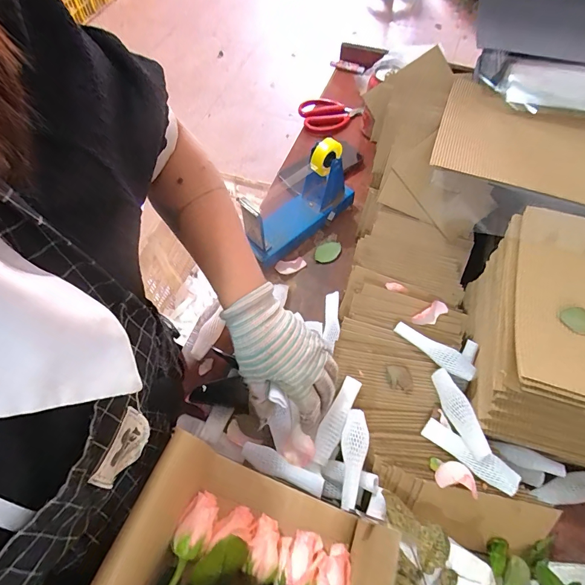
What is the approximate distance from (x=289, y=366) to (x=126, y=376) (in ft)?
0.581

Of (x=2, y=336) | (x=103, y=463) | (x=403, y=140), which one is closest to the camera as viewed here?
(x=2, y=336)

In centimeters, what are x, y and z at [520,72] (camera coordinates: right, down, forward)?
(31.5, -30.4, 50.5)

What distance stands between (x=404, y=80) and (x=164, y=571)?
2.305 feet

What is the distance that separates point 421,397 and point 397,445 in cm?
6.1

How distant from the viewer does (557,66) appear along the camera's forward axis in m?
0.499

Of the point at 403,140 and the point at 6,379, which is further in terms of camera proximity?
the point at 403,140

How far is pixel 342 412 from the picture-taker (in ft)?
1.335

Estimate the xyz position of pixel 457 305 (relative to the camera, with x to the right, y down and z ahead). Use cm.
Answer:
(22.1, 1.7, 49.0)

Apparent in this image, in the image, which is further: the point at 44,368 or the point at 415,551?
the point at 415,551

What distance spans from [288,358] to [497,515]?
27.0 centimetres

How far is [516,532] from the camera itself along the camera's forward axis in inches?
14.85

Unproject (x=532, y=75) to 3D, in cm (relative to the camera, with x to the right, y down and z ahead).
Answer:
(33.2, -30.0, 50.7)

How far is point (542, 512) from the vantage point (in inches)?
14.35

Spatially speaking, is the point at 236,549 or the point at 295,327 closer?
the point at 236,549

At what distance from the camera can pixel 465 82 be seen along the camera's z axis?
554 mm

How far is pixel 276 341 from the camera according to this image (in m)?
0.343

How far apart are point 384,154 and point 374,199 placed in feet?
0.254

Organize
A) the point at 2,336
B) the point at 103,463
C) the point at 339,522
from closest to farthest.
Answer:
the point at 2,336, the point at 103,463, the point at 339,522

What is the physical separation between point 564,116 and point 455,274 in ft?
0.830

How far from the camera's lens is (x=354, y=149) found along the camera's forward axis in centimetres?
68.0

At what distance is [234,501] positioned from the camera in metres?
0.331

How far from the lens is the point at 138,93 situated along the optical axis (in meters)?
0.283
